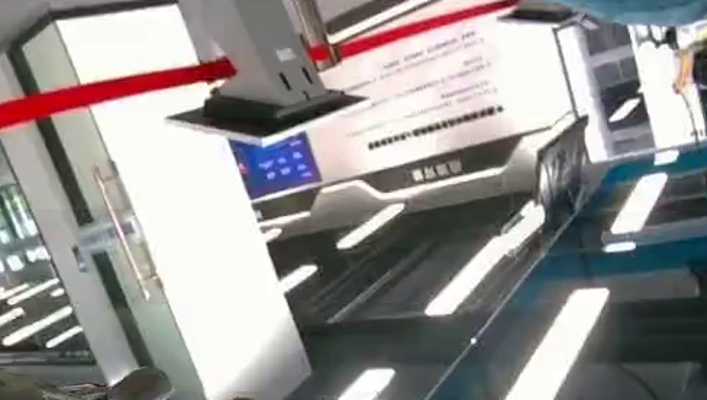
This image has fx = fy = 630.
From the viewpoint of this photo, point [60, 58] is 3.2 metres away.
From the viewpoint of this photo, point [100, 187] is 3.4 metres away.
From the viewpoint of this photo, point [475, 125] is 6.8 metres away.
